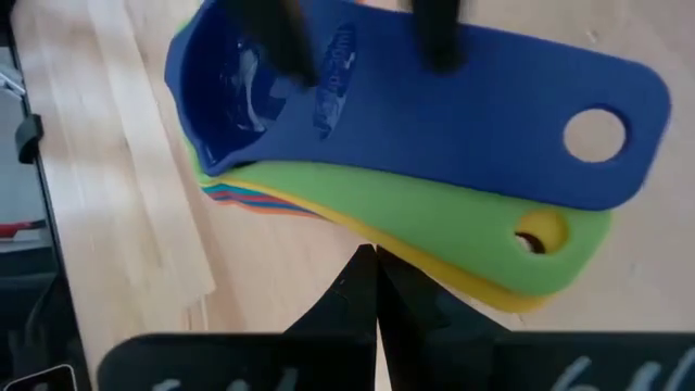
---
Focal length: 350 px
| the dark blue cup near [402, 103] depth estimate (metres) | 0.081 |
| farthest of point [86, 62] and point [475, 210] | point [86, 62] |
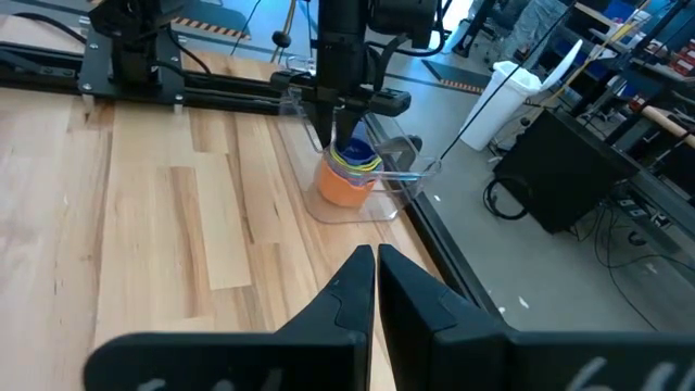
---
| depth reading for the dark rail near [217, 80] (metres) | 0.572 |
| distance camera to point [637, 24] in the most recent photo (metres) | 2.588 |
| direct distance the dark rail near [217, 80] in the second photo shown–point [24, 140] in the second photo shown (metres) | 0.269 |
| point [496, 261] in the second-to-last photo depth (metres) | 0.081 |
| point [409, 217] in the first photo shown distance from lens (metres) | 0.085 |
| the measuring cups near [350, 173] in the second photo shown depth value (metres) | 0.435 |
